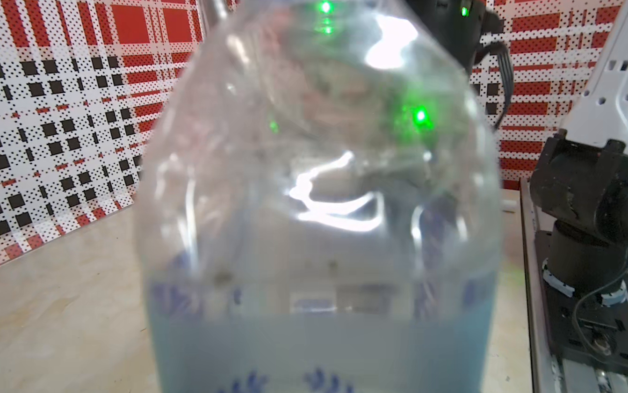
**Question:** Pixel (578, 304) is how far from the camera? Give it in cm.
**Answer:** 30.1 centimeters

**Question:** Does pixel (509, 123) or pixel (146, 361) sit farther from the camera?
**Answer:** pixel (509, 123)

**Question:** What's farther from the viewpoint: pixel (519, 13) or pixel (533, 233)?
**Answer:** pixel (519, 13)

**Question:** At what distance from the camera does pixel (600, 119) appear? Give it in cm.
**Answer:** 25.2 centimeters

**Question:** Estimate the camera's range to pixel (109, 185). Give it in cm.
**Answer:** 69.4 centimeters

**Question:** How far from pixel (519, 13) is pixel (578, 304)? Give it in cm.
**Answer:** 44.7 centimeters

